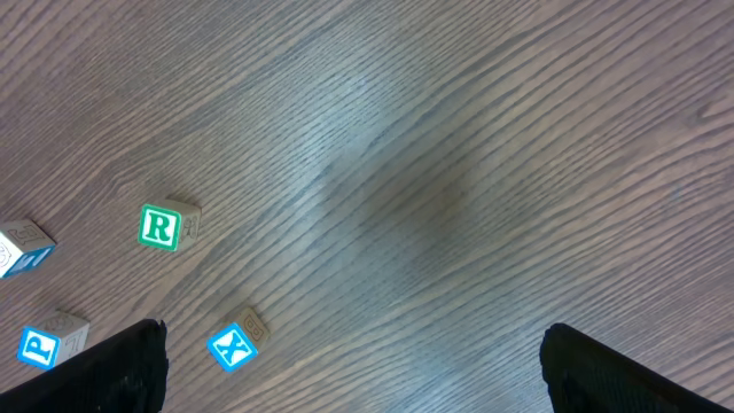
On which side, left or right, of the fingers is the green-faced cube at <169, 218>? Left.
How far ahead of the fingertips, along the gripper's axis, is the green-faced cube at <169, 218>, in cm? 16.6 cm.
